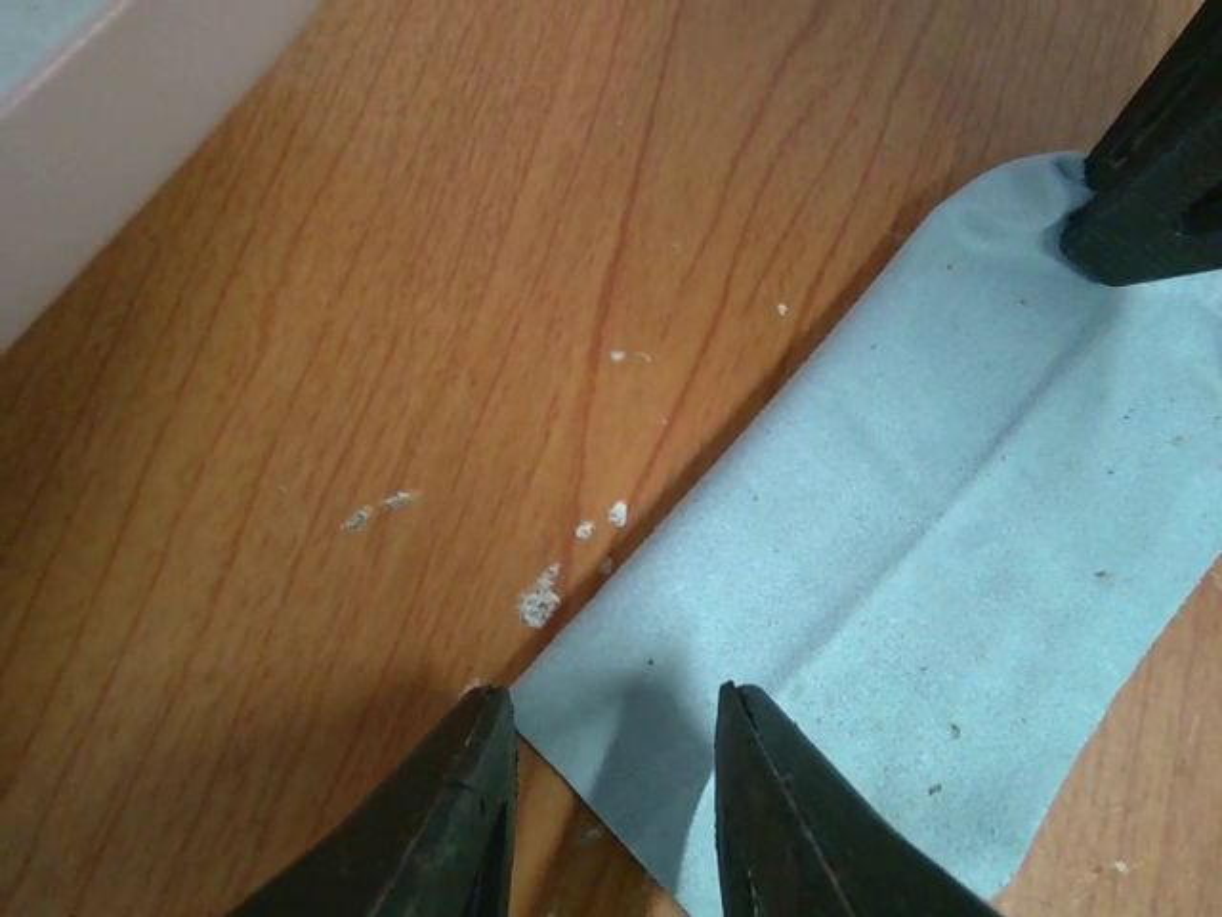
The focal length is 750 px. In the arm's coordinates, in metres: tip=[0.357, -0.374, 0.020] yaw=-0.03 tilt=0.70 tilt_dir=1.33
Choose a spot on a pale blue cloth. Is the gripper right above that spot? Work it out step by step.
Pale blue cloth: at (944, 545)
Where the gripper would land: (607, 729)
Error right in the picture ≈ 0.052 m
Error up in the picture ≈ 0.026 m
Picture right, in the arm's axes = (cos(yaw), sin(yaw)) = (cos(-0.03), sin(-0.03)) = (1.000, -0.030)
Picture up, in the arm's axes = (-sin(yaw), cos(yaw)) = (0.030, 1.000)
Move = error right × picture right + error up × picture up = 0.052 × (1.000, -0.030) + 0.026 × (0.030, 1.000) = (0.053, 0.024) m
Goal = tip + move = (0.357, -0.374) + (0.053, 0.024) = (0.410, -0.350) m
Distance to move = √(0.053² + 0.024²) = 0.058 m
Lined up (within 0.02 m)? 0.058 ≥ 0.02, so no
